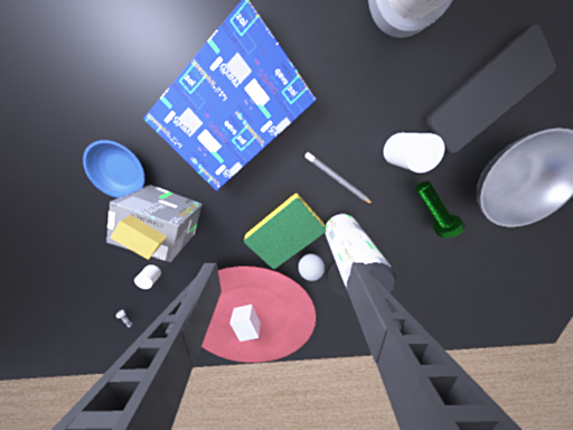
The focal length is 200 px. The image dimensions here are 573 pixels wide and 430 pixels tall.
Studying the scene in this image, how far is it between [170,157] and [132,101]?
0.077 m

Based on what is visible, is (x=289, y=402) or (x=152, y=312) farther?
(x=289, y=402)

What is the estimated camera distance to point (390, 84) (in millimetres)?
256

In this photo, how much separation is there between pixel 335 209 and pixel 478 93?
0.228 meters

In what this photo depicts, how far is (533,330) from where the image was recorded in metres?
0.439

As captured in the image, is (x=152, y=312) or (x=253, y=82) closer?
(x=253, y=82)

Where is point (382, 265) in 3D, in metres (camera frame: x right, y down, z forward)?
(0.097, 0.052, 0.205)

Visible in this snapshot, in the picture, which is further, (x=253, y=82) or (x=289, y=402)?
(x=289, y=402)

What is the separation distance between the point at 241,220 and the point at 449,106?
0.326 m

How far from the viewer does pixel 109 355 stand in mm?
458

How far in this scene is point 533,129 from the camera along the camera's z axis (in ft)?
0.912

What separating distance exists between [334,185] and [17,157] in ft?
1.496

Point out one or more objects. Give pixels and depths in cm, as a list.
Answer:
- book [231,97]: 23.7 cm
- box [158,216]: 24.5 cm
- cylinder [414,151]: 23.3 cm
- block [138,236]: 23.1 cm
- can [357,250]: 23.0 cm
- ball [311,267]: 32.0 cm

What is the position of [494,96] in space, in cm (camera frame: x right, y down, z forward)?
(26.2, -14.9, 25.5)

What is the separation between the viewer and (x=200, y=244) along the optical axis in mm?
346

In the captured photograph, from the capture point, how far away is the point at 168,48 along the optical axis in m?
0.239

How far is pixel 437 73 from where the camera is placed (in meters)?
0.251

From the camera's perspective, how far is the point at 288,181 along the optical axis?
0.997ft
